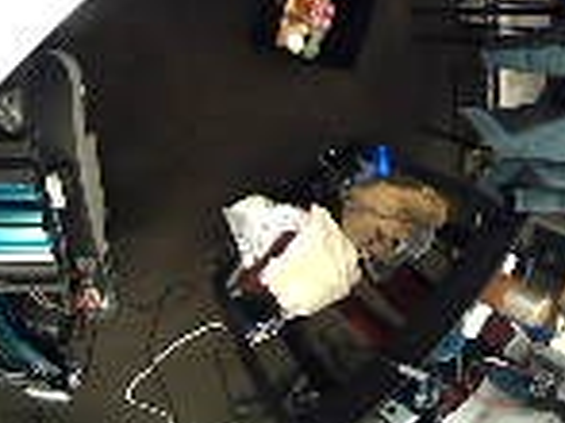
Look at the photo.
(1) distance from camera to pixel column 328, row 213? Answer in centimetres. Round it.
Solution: 104 cm.
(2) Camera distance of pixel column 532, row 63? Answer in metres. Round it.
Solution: 0.65 m.
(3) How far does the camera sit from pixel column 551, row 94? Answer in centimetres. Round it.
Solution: 73 cm.
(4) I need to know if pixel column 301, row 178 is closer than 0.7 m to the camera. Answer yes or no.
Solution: No.
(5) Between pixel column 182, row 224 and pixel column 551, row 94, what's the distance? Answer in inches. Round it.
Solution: 59 in.
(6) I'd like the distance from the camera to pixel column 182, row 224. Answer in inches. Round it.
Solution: 44 in.
